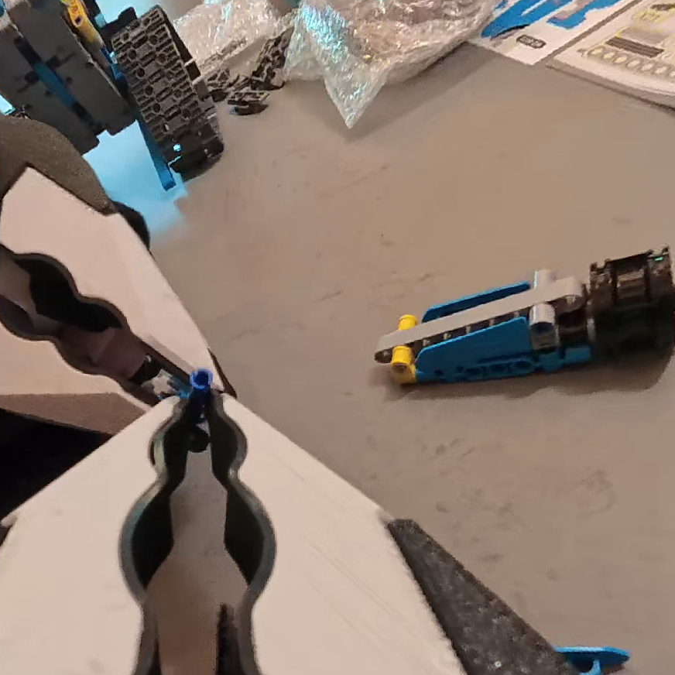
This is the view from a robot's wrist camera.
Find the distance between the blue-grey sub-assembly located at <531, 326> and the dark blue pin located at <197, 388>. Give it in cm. It's about 12.4 cm.
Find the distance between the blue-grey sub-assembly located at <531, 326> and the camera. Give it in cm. It's about 22.2 cm away.
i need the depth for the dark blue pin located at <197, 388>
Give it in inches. The camera is 5.5 in from the dark blue pin located at <197, 388>.
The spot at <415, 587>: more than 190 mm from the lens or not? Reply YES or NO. NO
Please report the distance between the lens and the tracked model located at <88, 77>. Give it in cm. Approximately 41.6 cm.
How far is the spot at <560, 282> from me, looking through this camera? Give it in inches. I'd say 8.9 in.
